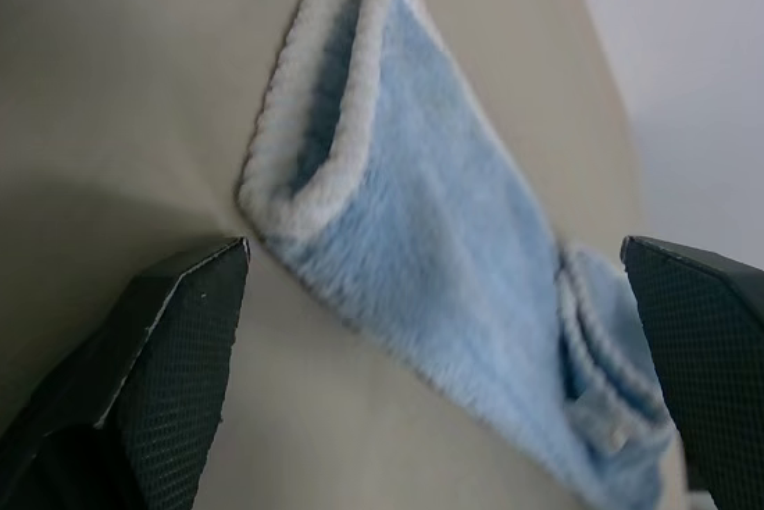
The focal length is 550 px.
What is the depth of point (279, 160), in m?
0.106
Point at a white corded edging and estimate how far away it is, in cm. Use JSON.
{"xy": [282, 214], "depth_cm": 10.0}
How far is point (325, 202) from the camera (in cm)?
10.0
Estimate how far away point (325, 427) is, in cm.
11.3
